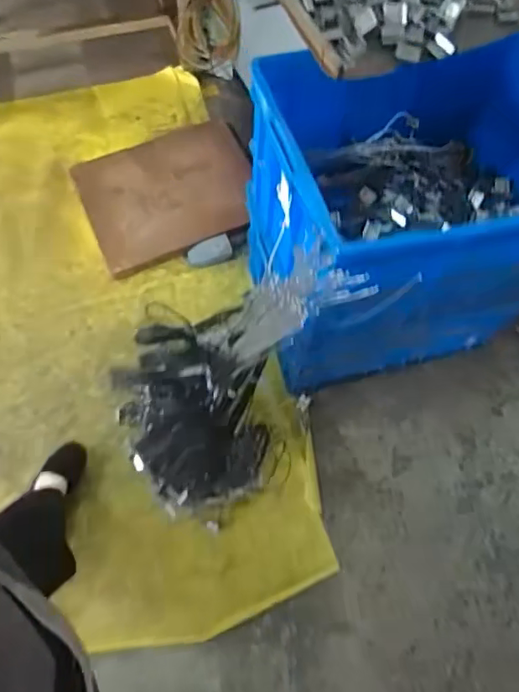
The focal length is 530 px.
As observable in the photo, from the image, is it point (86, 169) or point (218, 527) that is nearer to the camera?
point (218, 527)

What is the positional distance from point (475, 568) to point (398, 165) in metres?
0.871

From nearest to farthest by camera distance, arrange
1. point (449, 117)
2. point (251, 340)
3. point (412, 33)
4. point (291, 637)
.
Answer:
point (412, 33) < point (251, 340) < point (449, 117) < point (291, 637)

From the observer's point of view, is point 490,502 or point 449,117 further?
point 490,502

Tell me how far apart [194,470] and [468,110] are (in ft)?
2.982

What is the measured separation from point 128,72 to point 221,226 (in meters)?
0.728

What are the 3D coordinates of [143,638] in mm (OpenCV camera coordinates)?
(-226, 556, 1112)

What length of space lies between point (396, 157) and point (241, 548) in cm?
88.7

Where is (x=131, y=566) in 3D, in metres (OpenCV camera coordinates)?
(-0.263, 0.440, 1.152)

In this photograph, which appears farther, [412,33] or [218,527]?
[218,527]

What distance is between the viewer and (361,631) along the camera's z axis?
115.5 cm

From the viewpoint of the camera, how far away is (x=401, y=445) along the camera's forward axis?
129.9cm

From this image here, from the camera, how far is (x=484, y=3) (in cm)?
73.3

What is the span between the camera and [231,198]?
1.486 metres

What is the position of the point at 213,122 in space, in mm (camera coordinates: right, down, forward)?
(-149, -726, 1638)

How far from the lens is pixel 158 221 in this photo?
4.780 feet

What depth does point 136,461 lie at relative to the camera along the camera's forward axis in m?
1.157

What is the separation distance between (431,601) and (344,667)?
0.219m

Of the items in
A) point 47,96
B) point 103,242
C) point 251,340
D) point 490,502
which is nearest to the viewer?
point 251,340

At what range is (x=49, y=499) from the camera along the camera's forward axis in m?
1.210

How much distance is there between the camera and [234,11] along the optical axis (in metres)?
1.370

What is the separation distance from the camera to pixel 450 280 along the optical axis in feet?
3.006

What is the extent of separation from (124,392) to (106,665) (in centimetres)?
54.1
